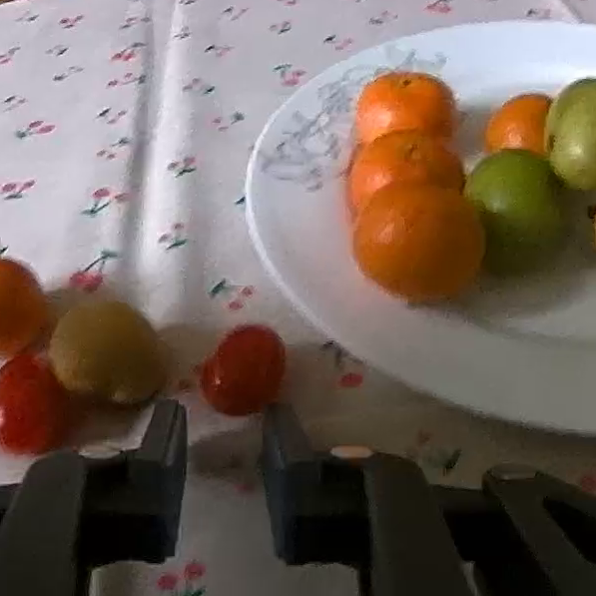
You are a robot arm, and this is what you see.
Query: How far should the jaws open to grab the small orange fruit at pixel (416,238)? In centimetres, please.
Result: 3.2 cm
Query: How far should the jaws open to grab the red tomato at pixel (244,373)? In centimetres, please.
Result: 1.8 cm
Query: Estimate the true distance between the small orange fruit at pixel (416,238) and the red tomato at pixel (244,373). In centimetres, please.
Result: 5.0 cm
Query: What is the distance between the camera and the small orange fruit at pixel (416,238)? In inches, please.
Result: 6.5 in
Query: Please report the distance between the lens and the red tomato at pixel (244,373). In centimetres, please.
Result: 16.6 cm
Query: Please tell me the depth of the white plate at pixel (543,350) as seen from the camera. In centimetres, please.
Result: 16.1 cm
